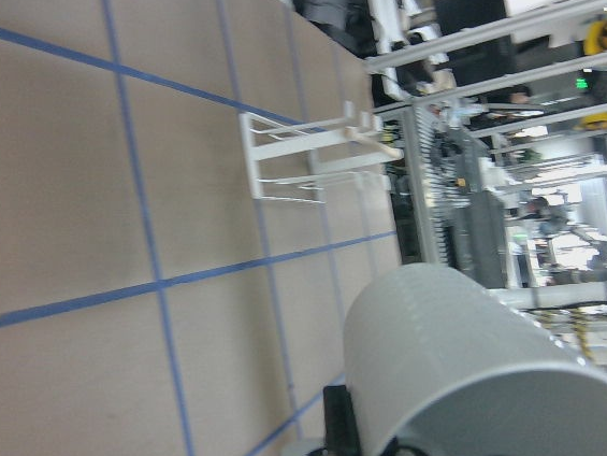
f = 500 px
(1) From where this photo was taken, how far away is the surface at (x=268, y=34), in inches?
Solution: about 35 in
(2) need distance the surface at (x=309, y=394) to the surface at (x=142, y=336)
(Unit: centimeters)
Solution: about 39 cm
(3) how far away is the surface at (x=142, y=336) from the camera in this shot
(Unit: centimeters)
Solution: about 52 cm
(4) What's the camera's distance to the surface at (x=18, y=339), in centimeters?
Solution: about 41 cm
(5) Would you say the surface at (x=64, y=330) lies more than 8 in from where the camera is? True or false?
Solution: true
